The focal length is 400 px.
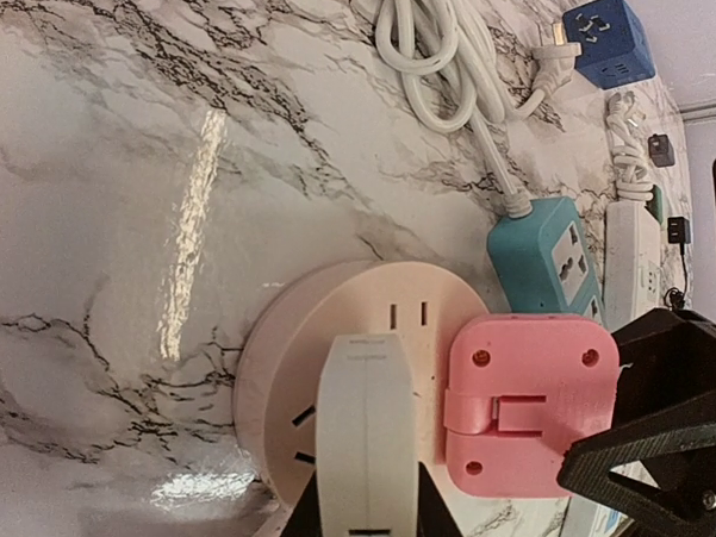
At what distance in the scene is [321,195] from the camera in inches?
5.68

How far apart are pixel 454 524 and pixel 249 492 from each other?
8.9 centimetres

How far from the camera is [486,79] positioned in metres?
0.157

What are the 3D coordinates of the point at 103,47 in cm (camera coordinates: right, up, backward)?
(-8.3, 7.2, -9.9)

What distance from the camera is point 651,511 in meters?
0.089

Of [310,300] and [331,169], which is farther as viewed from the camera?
[331,169]

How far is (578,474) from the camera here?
0.093 metres

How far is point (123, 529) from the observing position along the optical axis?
0.099 meters

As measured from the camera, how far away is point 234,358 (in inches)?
4.92

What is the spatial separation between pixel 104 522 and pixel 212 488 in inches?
1.60

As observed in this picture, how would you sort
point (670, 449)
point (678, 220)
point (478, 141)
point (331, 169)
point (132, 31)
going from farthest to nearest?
point (678, 220) → point (478, 141) → point (331, 169) → point (132, 31) → point (670, 449)

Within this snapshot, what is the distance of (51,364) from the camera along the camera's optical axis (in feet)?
0.304

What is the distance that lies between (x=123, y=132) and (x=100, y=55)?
2.9 cm

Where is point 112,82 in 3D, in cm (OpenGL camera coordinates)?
(-7.8, 5.9, -10.3)

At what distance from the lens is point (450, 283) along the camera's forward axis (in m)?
0.133

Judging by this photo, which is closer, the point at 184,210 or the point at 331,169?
the point at 184,210

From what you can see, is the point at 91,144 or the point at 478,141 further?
the point at 478,141

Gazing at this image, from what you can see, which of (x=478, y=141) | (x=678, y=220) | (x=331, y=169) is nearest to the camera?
(x=331, y=169)

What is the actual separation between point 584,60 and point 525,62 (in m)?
0.088

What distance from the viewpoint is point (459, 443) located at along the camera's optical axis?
123 millimetres

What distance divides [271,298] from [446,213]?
0.297ft

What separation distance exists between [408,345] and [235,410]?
2.35 inches

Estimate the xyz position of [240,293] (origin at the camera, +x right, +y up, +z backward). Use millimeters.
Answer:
(-38, -8, -127)
